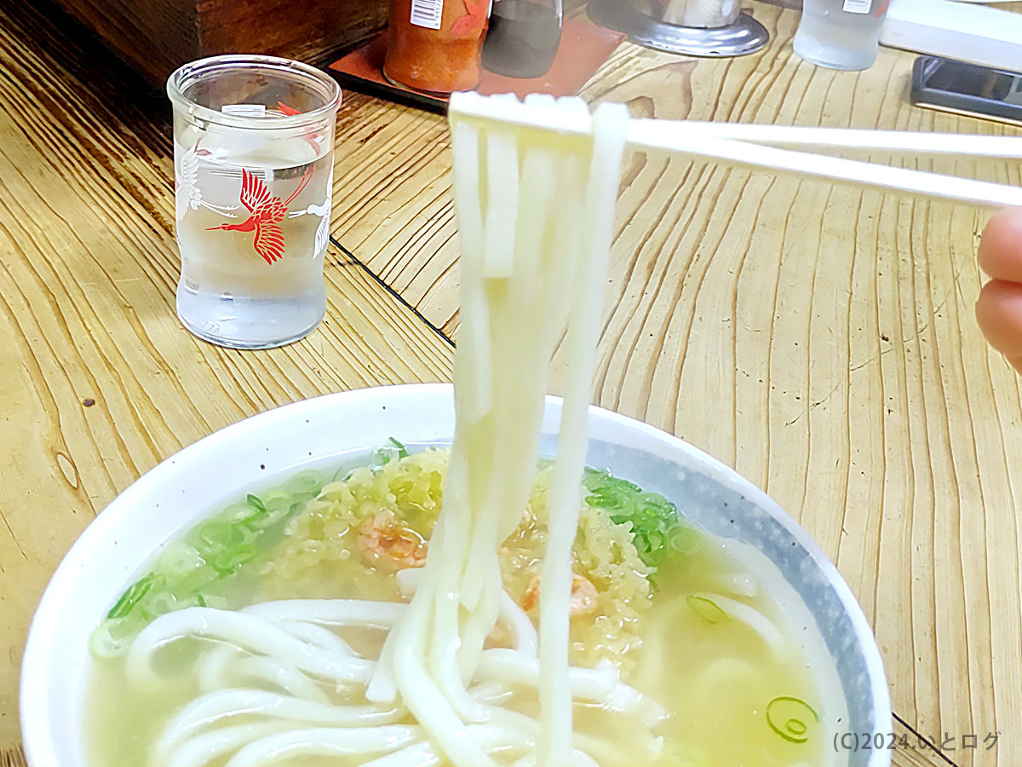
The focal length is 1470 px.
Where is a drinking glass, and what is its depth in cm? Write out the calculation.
Pixel: (252, 196)
Edge pixels: (250, 348), (252, 57)
Size in pixels = √((252 − 250)² + (348 − 57)²) = 291 px
Physical size ≈ 10.6 cm
Depth = focal length × physical size / size in pixels = 1470 × 10.6 / 291 = 53.5 cm
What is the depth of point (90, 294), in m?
0.553
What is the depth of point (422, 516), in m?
0.473
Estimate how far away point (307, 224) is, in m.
0.541
